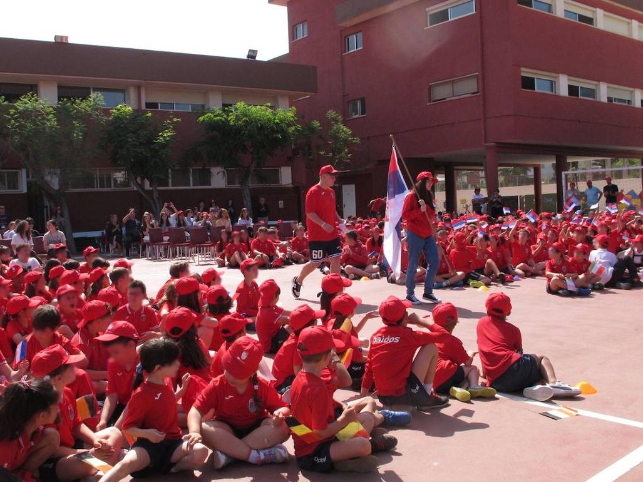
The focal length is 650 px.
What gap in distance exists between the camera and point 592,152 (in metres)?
33.4

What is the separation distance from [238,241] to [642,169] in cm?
2370

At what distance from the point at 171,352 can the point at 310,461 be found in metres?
1.14

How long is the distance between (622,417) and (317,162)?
92.7 feet

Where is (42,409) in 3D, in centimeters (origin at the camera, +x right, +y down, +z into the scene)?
(-157, 95, 360)

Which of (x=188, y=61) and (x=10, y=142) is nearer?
(x=10, y=142)

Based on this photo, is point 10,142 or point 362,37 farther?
point 362,37

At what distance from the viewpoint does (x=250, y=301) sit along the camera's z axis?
8117 mm

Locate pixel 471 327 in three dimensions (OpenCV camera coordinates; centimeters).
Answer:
(188, 109, 819)

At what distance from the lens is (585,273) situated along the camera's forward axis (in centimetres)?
1103

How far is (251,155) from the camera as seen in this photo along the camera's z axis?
94.1ft

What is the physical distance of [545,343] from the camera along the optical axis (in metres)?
7.35

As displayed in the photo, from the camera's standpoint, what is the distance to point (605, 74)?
3154 cm

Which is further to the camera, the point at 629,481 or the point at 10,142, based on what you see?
the point at 10,142

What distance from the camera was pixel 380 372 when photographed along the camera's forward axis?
5279 millimetres

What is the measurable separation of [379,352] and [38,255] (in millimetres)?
12782

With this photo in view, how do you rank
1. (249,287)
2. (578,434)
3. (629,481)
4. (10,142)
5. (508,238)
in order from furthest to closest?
(10,142) → (508,238) → (249,287) → (578,434) → (629,481)

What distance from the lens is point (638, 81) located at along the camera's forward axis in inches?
1338

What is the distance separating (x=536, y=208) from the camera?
114 feet

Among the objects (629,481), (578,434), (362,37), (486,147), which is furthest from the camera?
(362,37)

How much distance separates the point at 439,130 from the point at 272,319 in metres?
23.7

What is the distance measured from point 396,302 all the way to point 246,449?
5.67ft

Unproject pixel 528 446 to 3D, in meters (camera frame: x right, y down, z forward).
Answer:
(1.42, 1.41, 4.50)
